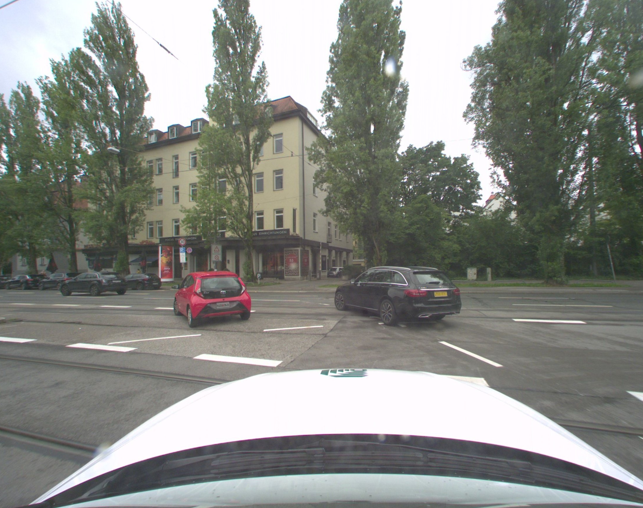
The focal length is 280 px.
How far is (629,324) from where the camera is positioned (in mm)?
6251

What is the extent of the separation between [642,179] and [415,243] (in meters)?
16.7

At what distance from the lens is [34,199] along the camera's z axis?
32309mm

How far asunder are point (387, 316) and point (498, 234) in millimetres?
21277

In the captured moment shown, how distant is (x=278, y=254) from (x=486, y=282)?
22224 mm

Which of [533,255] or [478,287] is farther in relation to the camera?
[533,255]

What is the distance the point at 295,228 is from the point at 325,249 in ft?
24.6

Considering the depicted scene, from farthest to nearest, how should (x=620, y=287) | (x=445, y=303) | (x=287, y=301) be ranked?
(x=620, y=287) → (x=287, y=301) → (x=445, y=303)

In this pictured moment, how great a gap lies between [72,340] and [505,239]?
1039 inches

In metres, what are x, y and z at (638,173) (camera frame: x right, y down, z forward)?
(23.35, -5.84, 19.51)

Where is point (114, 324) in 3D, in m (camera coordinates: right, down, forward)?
(-6.01, 2.03, 8.67)

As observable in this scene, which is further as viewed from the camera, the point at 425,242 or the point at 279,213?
the point at 279,213

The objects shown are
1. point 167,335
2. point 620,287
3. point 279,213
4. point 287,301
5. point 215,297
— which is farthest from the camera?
point 279,213

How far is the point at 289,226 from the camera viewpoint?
31303mm

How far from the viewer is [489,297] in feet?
40.9

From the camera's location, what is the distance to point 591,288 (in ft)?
49.0

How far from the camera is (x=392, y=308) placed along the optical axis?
685 cm

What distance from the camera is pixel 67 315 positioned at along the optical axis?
418 inches

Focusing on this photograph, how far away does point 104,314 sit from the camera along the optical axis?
10.5m

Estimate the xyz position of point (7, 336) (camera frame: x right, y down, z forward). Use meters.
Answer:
(-7.38, 1.94, 7.18)

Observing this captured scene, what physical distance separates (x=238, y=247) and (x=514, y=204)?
27.7 metres

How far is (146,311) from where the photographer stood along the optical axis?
1088cm
